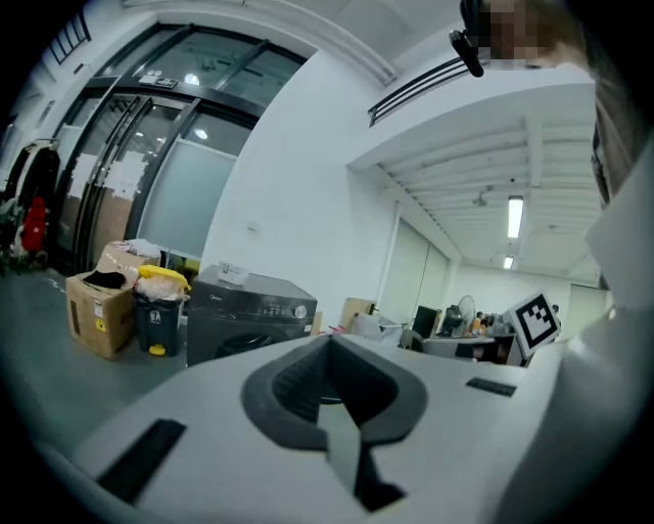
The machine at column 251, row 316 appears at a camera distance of 60 cm.
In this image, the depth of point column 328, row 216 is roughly 174 cm.
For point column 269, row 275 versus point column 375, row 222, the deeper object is point column 375, row 222.
